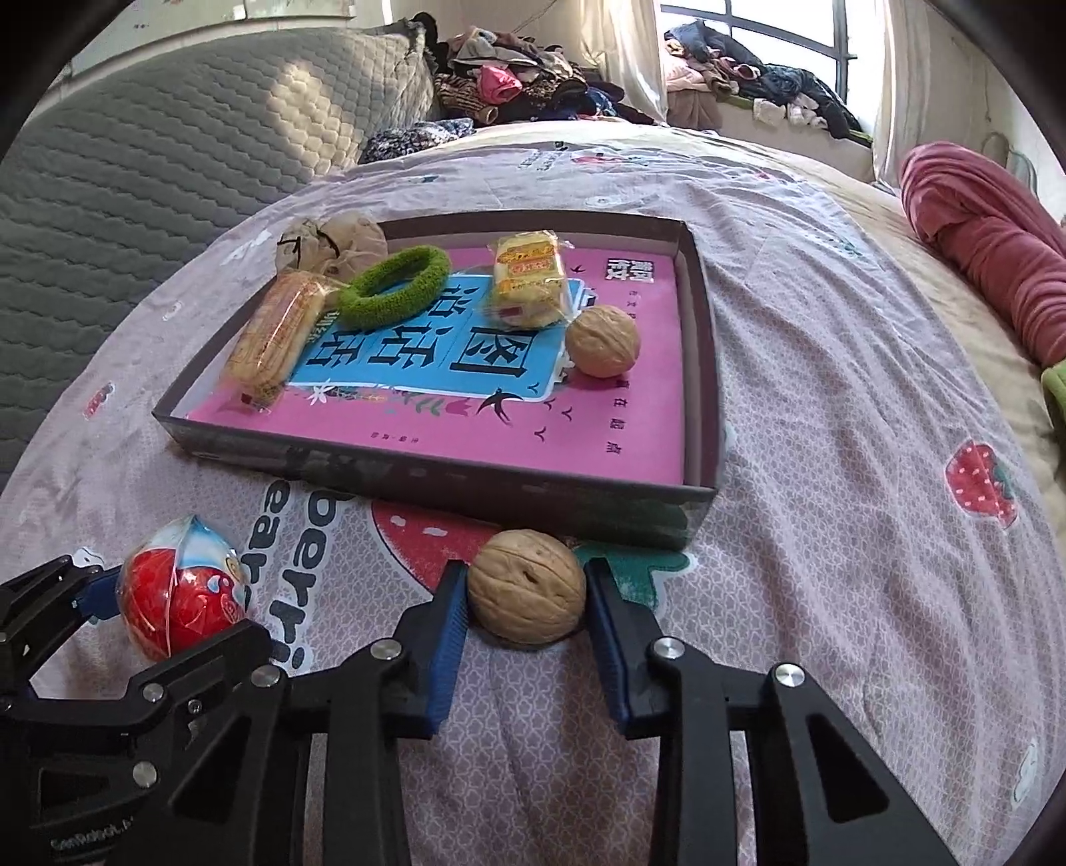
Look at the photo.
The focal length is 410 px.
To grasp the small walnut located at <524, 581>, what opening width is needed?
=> 0.032 m
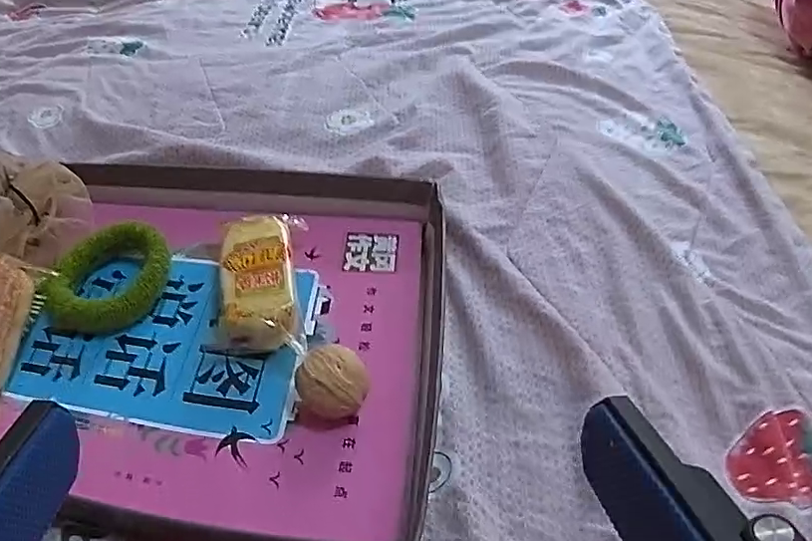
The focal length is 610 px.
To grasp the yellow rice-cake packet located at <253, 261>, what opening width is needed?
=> 0.038 m
